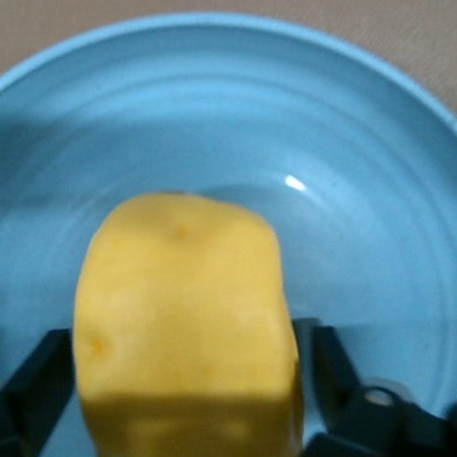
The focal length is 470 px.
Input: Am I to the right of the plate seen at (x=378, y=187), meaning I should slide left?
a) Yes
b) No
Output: b
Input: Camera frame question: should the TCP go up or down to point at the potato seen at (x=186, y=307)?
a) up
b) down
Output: a
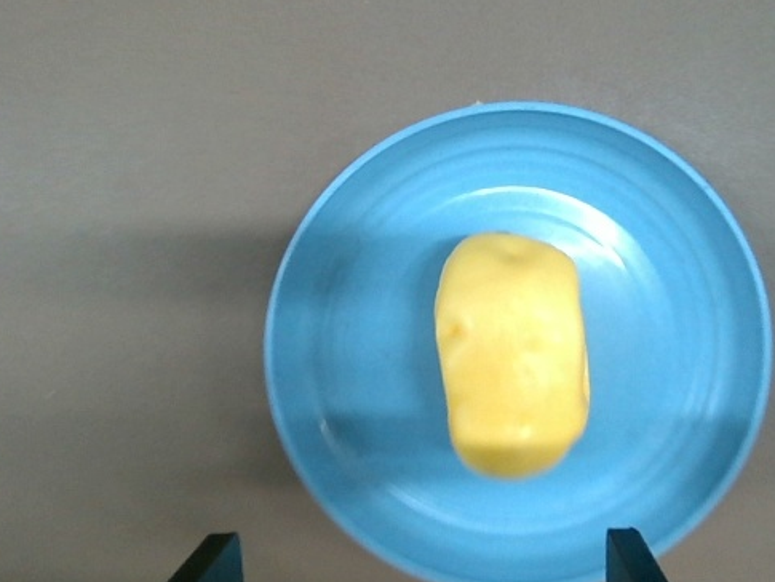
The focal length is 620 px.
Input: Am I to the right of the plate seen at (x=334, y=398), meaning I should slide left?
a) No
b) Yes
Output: b
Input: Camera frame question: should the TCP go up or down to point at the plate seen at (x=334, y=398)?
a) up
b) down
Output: a
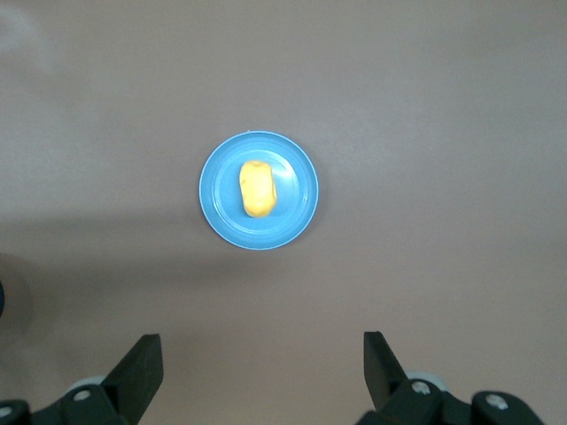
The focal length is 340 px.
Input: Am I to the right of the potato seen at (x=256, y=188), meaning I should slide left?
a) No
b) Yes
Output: b
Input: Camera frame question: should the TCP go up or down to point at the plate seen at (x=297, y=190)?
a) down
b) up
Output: b
